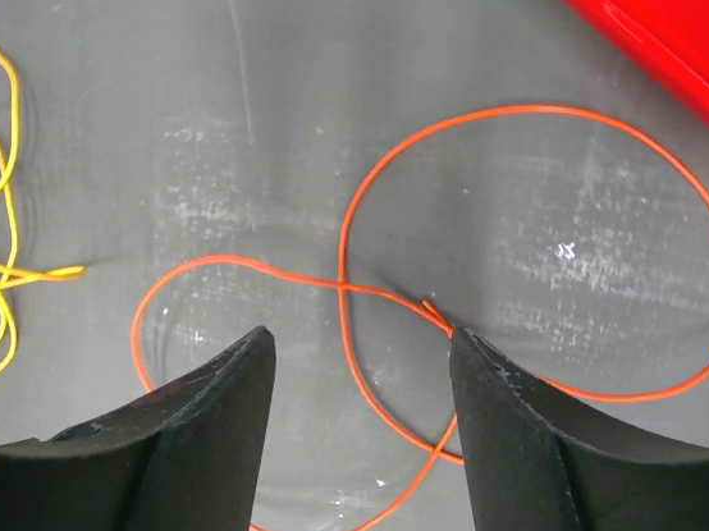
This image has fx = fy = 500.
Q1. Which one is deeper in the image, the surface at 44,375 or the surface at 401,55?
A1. The surface at 44,375.

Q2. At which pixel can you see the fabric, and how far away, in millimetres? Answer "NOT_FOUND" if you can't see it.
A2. NOT_FOUND

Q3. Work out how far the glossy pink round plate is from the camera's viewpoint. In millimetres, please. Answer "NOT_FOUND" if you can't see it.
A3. NOT_FOUND

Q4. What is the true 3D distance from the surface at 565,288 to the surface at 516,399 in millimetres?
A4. 95mm.

